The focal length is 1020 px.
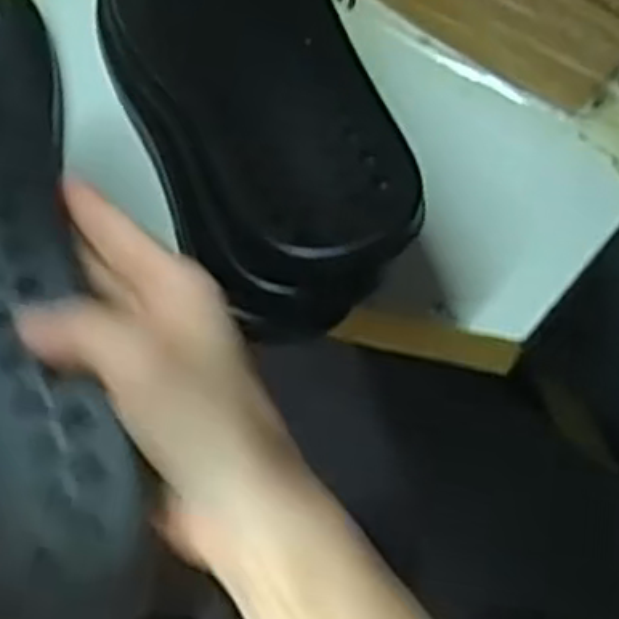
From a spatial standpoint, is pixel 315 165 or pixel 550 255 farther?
pixel 550 255

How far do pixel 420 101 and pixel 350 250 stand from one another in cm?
20.0

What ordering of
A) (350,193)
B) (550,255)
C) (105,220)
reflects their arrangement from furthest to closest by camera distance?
(550,255) → (350,193) → (105,220)

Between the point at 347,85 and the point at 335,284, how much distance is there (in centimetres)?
11.5

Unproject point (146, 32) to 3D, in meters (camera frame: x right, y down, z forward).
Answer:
(-0.098, -0.168, 0.602)

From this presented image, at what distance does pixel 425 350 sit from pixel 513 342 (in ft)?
0.155

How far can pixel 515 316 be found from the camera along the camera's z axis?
21.90 inches

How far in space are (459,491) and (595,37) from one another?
0.766m

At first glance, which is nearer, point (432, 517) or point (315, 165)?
point (315, 165)

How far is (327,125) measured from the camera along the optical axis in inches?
20.85

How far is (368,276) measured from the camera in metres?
0.502

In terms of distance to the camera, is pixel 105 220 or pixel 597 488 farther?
pixel 597 488

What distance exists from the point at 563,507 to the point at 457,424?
0.158m

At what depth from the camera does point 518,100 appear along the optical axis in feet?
2.119

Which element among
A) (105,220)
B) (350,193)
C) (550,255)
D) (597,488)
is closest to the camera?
(105,220)

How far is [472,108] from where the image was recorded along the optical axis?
0.646 meters

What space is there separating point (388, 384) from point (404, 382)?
0.021 metres

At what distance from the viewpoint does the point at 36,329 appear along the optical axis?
1.116ft

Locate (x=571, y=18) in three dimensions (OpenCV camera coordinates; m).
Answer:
(0.169, -0.190, 0.677)

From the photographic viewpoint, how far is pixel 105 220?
374mm

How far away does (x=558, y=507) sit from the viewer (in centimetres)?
125.4

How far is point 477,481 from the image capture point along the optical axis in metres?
1.310

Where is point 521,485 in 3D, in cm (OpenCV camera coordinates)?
(25.3, 21.0, 127.9)
